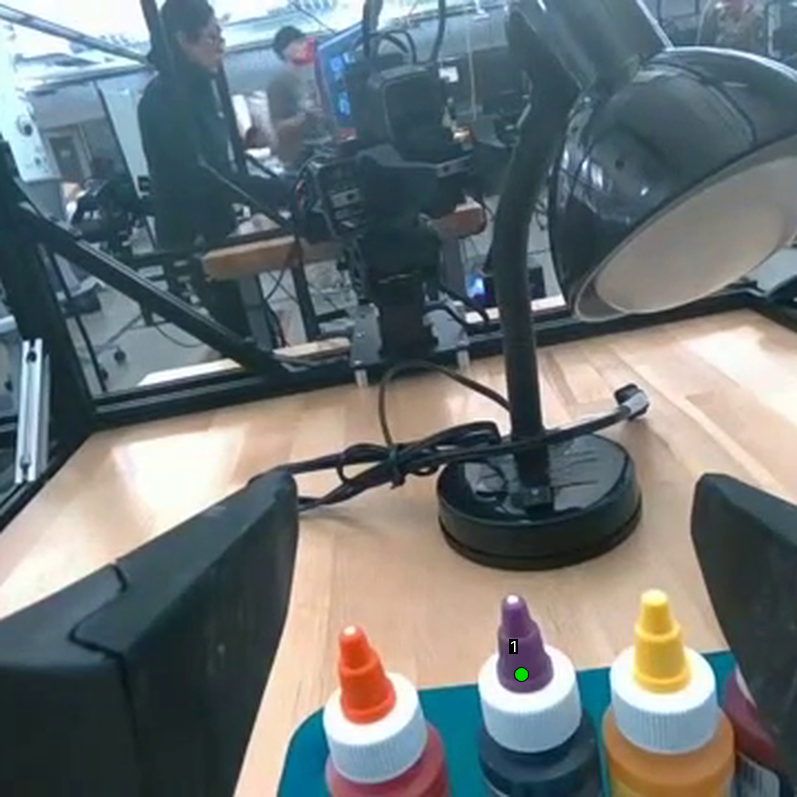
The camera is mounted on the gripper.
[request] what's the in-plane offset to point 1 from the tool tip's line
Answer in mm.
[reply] right: 12, down: 79
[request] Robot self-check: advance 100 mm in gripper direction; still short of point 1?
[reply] no
